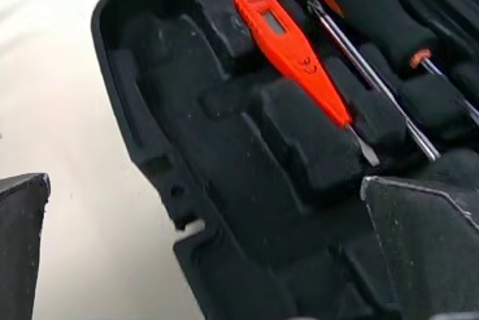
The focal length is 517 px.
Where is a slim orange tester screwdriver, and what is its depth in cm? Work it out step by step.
Position in the image: (290, 48)
Edges: (287, 76), (316, 53)
Apparent size = √((316 - 287)² + (76 - 53)²) = 37 px
True size ≈ 1.6 cm
Depth = focal length × true size / apparent size = 517 × 1.6 / 37 = 22.4 cm
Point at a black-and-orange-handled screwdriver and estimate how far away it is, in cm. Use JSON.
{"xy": [374, 3], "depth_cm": 21.9}
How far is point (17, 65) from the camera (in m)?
0.27
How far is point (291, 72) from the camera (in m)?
0.21
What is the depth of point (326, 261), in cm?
17.4
